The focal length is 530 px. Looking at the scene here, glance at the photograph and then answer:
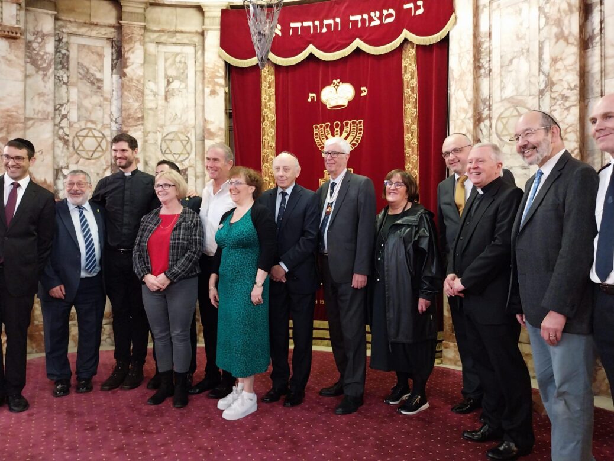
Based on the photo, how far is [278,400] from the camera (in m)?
3.65

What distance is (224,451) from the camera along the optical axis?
2850 millimetres

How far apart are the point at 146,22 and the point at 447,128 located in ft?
11.2

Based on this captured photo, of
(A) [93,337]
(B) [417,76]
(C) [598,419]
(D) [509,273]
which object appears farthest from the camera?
(B) [417,76]

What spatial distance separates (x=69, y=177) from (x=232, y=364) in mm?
1884

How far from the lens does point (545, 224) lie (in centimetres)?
235

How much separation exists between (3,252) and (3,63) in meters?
2.43

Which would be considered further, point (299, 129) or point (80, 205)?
point (299, 129)

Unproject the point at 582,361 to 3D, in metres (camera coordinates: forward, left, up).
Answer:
(2.24, -1.17, -0.56)

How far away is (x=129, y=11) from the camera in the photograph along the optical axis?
18.3ft

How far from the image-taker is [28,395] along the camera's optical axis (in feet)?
12.4

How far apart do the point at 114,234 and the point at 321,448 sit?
224cm

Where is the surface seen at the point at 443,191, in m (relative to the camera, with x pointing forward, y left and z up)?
(3.81, -0.99, 0.28)

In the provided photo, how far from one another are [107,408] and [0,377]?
758 millimetres

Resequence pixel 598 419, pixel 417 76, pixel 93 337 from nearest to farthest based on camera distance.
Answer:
pixel 598 419, pixel 93 337, pixel 417 76

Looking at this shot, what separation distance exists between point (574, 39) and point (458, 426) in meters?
3.08

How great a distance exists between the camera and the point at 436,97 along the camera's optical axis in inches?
200

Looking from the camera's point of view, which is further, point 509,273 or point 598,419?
point 598,419

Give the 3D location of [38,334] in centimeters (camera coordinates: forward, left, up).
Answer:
(507, 258, -100)

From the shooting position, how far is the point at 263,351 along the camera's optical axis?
342cm

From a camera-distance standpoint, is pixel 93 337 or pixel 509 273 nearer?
pixel 509 273

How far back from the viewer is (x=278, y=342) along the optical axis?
3.62m

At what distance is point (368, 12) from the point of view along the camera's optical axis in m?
5.39
